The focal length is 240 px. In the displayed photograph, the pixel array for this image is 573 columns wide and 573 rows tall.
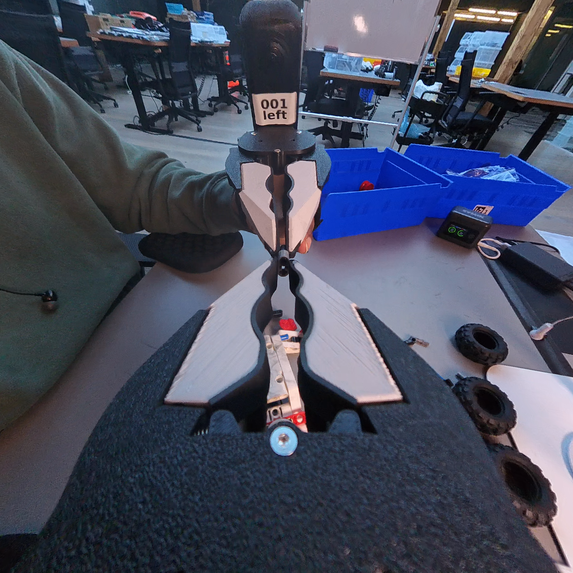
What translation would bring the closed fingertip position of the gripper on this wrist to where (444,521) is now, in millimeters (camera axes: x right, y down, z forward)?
(27, 55, -111)

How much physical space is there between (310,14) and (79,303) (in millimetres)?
2513

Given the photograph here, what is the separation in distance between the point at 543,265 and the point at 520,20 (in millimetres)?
7528

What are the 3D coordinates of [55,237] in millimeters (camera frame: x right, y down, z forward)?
(-264, -56, 275)

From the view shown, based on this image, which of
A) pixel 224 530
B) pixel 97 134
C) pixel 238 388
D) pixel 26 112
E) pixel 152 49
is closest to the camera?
pixel 224 530

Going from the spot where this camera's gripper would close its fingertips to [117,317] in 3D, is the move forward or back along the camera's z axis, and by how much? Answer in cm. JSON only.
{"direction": "forward", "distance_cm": 16.2}

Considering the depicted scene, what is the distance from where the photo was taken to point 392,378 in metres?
0.069

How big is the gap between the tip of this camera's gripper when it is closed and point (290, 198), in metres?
0.055

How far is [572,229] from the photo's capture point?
6.882 feet

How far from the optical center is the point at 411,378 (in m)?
0.069

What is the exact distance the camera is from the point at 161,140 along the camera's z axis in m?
2.850

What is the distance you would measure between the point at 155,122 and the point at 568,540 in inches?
174.75

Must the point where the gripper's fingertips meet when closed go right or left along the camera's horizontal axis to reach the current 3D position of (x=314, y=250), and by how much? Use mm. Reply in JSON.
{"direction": "right", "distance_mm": 52}

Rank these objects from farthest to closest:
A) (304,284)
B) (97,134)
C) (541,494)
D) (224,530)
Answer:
1. (97,134)
2. (541,494)
3. (304,284)
4. (224,530)

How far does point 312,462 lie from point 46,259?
0.347m

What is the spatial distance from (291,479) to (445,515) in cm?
2.7

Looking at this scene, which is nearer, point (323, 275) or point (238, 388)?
point (238, 388)

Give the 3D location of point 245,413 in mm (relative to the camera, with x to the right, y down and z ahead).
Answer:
(-12, 39, 73)

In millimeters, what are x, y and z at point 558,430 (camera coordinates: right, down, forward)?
(290, 153, 256)

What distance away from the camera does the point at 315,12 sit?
1.738 m

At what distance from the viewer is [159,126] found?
3236mm

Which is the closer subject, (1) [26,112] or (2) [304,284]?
(2) [304,284]

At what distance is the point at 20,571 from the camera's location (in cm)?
3.9

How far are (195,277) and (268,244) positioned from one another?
255mm

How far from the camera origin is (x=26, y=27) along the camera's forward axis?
4.353 feet

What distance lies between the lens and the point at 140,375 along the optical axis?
70 millimetres
